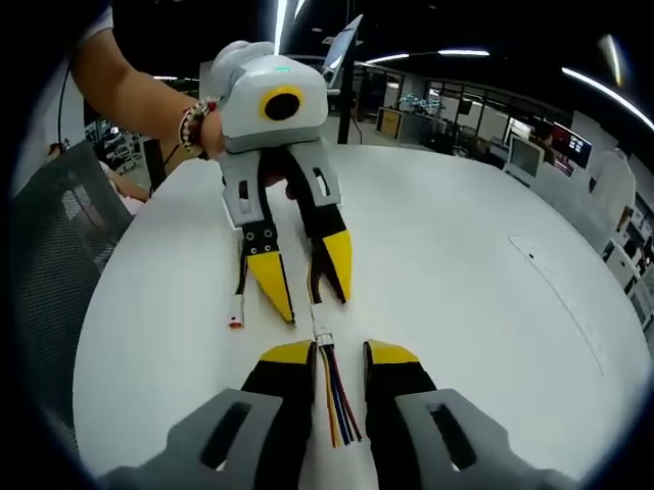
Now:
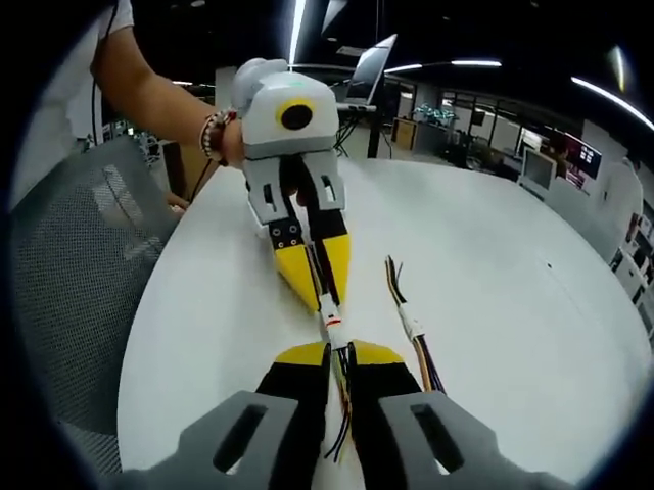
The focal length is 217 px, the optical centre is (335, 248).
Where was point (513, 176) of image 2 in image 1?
[499, 163]
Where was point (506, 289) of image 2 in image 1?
[471, 286]
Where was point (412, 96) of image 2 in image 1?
[398, 86]
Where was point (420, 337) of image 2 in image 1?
[330, 348]
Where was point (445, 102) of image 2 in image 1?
[431, 92]
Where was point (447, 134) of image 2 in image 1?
[432, 123]
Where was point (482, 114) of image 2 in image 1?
[469, 104]
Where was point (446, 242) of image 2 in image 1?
[398, 230]
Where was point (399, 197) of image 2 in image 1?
[353, 182]
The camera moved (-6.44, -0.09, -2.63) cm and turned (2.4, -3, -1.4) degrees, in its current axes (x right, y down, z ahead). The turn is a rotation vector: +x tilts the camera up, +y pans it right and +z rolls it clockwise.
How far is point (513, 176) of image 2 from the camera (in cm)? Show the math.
In image 1: (499, 163)
Lens distortion: too large to triangulate
Estimated depth ~ 288.9 cm
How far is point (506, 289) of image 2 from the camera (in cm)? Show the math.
In image 1: (471, 286)
Lens distortion: too large to triangulate
Estimated depth ~ 20.2 cm
